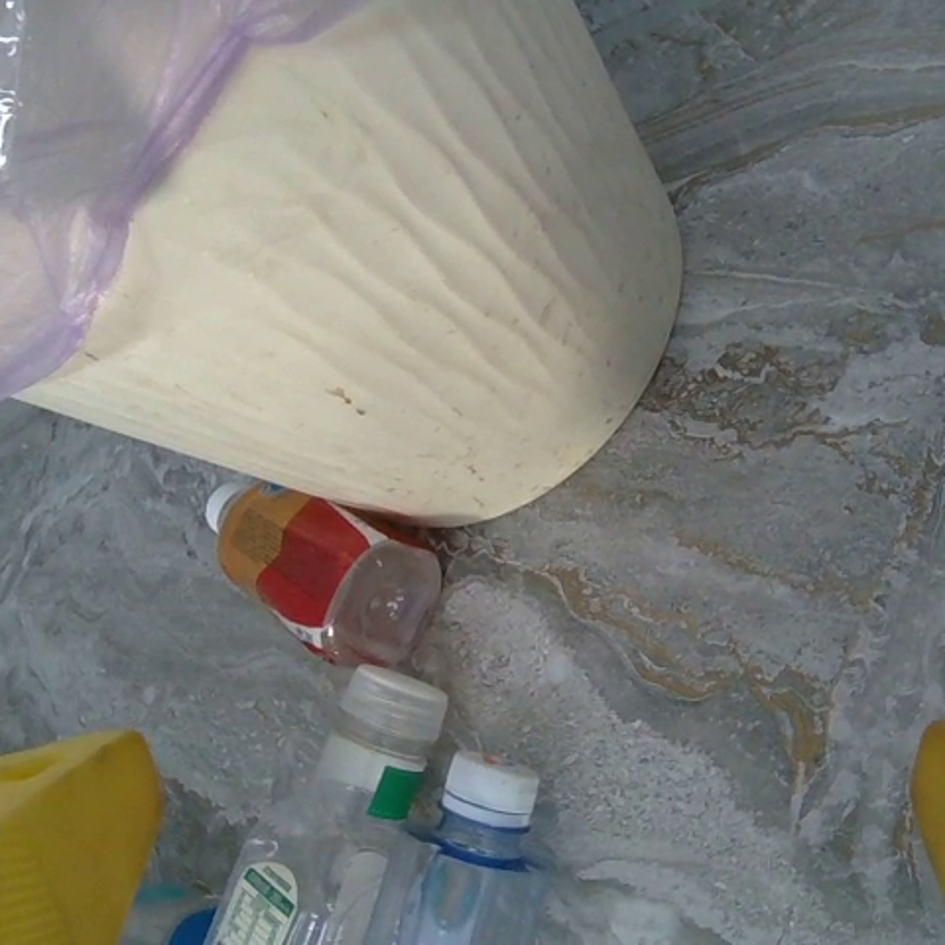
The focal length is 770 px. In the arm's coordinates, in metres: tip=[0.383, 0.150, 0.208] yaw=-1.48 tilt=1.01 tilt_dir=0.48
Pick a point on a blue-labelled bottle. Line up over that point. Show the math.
Blue-labelled bottle: at (461, 884)
Spot straight below the gripper: (853, 811)
Gap right in the image ≈ -0.113 m
Gap up in the image ≈ -0.019 m
Image right, in the arm's axes = (cos(yaw), sin(yaw)) = (cos(-1.48), sin(-1.48)) = (0.091, -0.996)
Image up, in the arm's axes = (-sin(yaw), cos(yaw)) = (0.996, 0.091)
Move = gap right × image right + gap up × image up = -0.113 × (0.091, -0.996) + (-0.019) × (0.996, 0.091) = (-0.029, 0.111) m
Target = tip + move = (0.383, 0.150) + (-0.029, 0.111) = (0.354, 0.261) m
Distance to move = √((-0.029)² + 0.111²) = 0.115 m
Already lined up (within 0.02 m)? 0.115 ≥ 0.02, so no
